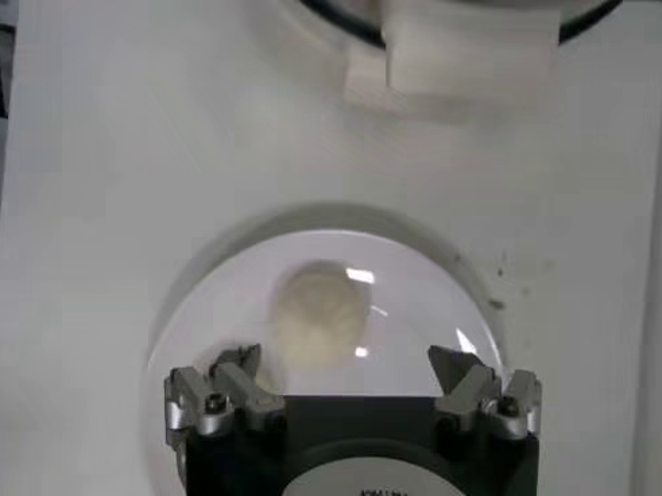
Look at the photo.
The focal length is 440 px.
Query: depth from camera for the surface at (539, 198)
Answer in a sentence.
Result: The estimated depth of the surface at (539, 198) from the camera is 41.8 cm.
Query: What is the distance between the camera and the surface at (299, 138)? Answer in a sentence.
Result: The image puts the surface at (299, 138) at a depth of 39.6 cm.
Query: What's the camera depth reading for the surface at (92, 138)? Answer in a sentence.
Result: The depth of the surface at (92, 138) is 37.8 cm.
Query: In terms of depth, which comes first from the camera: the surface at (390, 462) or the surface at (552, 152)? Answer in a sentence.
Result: Of the two, the surface at (390, 462) and the surface at (552, 152), the one nearest the camera is the surface at (390, 462).
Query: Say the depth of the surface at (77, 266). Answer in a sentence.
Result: By my estimate, the surface at (77, 266) is 37.6 cm from the camera.
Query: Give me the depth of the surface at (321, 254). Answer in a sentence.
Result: The range from the camera to the surface at (321, 254) is 37.8 cm.
